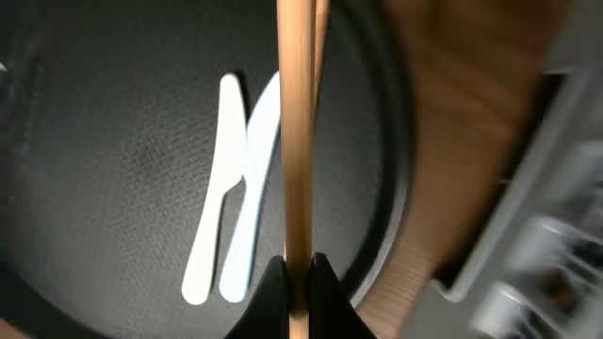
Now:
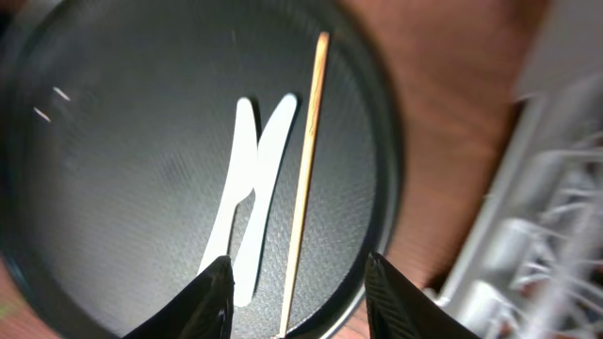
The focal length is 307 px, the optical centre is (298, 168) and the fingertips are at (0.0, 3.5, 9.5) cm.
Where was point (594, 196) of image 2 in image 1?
out of view
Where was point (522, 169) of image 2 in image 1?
[556, 158]
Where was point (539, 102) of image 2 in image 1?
[579, 80]
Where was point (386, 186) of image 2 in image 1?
[393, 174]
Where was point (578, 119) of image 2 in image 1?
out of view
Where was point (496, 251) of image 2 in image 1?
[521, 252]
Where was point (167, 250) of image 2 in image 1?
[148, 245]
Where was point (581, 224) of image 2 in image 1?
out of view
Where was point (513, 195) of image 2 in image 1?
[544, 189]
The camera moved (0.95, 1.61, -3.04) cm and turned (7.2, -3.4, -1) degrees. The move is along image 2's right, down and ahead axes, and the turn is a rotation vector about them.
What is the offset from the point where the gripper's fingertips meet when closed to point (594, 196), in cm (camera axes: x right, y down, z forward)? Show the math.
In image 1: out of view, so can't triangulate
Depth ~ 19.1 cm
Right of the camera ~ 18.6 cm
Down from the camera ~ 1.8 cm
Offset = (right, down, depth) - fingertips = (18.6, 1.8, 19.1) - (0.0, 3.5, 9.5) = (18.6, -1.7, 9.6) cm
Between the fingers? no
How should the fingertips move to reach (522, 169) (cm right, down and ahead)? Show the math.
In image 1: (556, 158)
Lens distortion: small
With the camera's turn undone = (556, 158) rotated by (-7.2, 3.4, 1) degrees = (590, 202)
Shift in x = 590 - 522 = 68 px
Pixels from centre = 590 - 298 = 292 px
Depth = (focal length * move right - pixels from centre * move ahead) / shift = (307 * 0.95 - 292 * (-3.04)) / 68 = (291.65 - (-887.68)) / 68 = 1179.33 / 68 = 17.3 cm
Right of the camera ~ 12.8 cm
Down from the camera ~ 0.0 cm
Offset = (right, down, depth) - fingertips = (12.8, 0.0, 17.3) - (0.0, 3.5, 9.5) = (12.8, -3.5, 7.8) cm
Between the fingers? no
